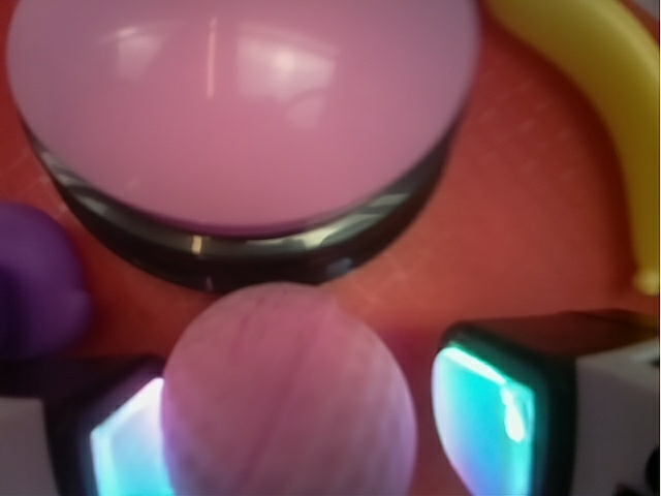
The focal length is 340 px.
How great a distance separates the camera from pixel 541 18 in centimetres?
7.5

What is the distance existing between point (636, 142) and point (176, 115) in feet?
0.324

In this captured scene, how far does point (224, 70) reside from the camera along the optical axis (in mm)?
46

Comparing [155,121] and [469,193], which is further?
[469,193]

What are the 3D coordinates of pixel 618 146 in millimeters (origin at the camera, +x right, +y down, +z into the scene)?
(75, -26, 77)

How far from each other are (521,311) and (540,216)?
0.025 metres

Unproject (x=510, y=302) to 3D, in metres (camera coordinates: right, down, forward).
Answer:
(0.049, 0.012, 0.083)

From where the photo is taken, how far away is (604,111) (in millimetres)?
76

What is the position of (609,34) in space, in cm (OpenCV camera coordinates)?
(6.9, -5.1, 6.8)

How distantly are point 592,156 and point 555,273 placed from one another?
35 millimetres

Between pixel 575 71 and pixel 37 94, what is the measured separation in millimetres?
111

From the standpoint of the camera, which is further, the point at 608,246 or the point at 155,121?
the point at 608,246

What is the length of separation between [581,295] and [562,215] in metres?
0.021

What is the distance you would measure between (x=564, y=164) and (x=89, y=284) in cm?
12.1

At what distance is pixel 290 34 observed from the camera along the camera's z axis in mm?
47

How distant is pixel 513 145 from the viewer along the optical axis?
0.288ft

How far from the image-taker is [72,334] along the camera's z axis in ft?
0.211

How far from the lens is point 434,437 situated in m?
0.077

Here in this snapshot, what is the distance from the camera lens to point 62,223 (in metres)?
0.072

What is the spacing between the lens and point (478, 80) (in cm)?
8.8
